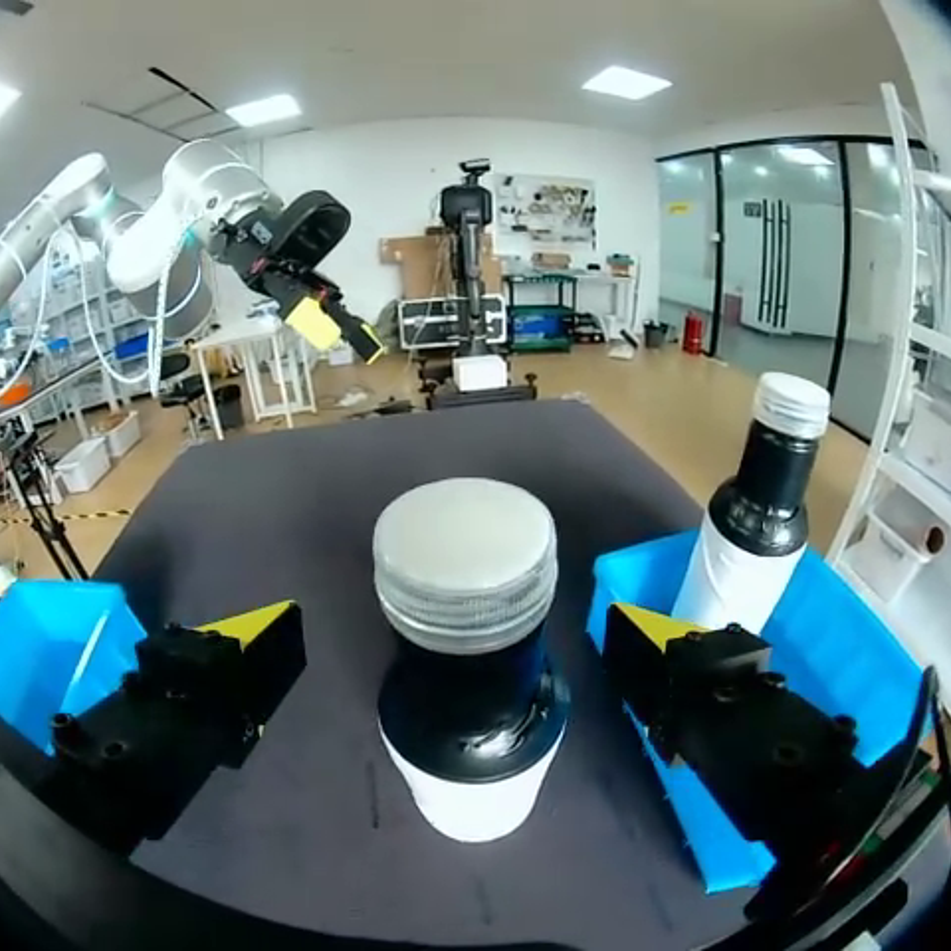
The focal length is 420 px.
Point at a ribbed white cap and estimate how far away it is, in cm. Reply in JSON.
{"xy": [462, 545], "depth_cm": 8.1}
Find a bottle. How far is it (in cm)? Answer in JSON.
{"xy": [753, 539], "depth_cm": 16.6}
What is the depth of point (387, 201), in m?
3.427
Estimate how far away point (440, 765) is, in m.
0.096
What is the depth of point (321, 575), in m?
0.344
